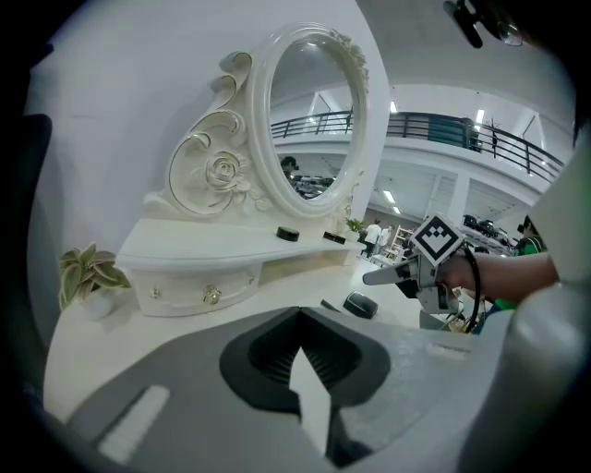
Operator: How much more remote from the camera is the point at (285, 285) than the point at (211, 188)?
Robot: Approximately 8.0 centimetres
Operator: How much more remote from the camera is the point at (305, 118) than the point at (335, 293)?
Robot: Approximately 322.9 centimetres
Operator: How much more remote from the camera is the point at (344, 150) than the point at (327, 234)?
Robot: Approximately 233.5 centimetres
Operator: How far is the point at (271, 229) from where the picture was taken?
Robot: Approximately 34.2 centimetres
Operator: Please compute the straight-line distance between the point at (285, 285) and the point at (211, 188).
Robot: Approximately 23.4 centimetres
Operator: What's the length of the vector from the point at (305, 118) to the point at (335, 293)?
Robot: Approximately 503.6 centimetres
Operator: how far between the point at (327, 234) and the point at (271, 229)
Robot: Approximately 19.3 centimetres
